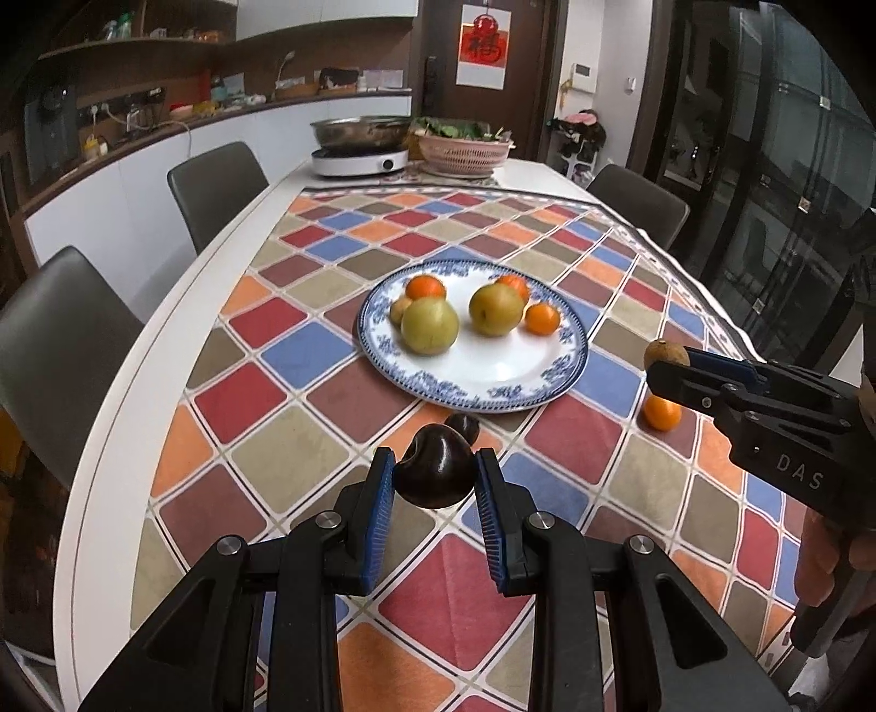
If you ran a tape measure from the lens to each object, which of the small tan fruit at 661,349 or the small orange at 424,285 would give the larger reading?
the small orange
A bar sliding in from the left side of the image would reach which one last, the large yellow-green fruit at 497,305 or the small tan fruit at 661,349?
the small tan fruit
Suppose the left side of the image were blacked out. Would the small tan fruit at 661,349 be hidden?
no
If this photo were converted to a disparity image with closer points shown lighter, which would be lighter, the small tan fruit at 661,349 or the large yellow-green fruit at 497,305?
the small tan fruit
